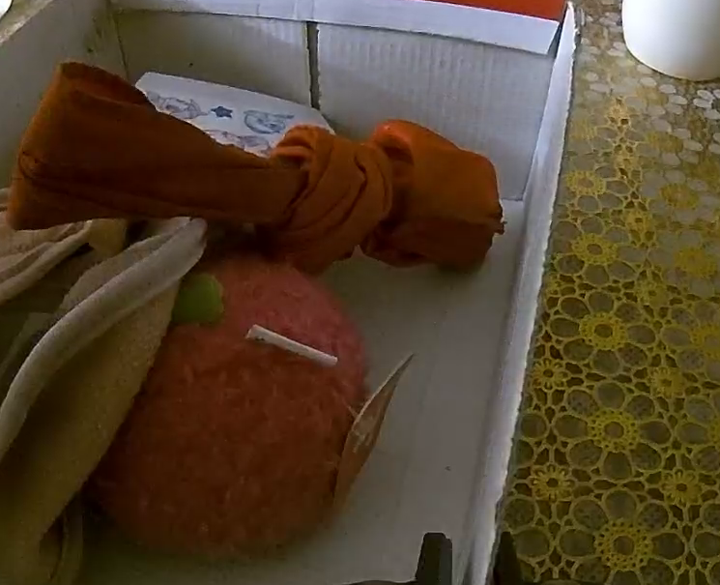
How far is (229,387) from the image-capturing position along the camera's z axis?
19.1cm

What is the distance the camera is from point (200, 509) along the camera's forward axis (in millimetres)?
189

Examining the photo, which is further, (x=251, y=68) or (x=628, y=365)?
(x=251, y=68)

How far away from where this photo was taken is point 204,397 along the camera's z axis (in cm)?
18.9

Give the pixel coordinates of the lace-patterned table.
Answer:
[714, 335]

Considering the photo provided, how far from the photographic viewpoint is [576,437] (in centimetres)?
24.8

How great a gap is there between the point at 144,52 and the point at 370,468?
0.695 ft

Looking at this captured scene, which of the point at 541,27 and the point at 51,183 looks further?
the point at 541,27

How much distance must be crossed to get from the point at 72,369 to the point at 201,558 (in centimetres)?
6.6

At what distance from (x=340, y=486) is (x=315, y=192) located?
8.8 cm

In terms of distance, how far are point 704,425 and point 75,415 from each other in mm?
218

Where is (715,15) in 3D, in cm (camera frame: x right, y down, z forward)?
(19.8, -16.7, 36.1)

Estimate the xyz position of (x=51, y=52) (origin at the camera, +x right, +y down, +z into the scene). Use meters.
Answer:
(-0.128, -0.100, 0.267)

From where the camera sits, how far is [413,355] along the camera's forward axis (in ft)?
0.854

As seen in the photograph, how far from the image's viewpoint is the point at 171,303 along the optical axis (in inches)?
7.43

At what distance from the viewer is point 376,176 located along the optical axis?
0.238 meters

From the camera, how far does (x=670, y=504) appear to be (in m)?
0.228

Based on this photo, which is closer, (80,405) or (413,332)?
(80,405)
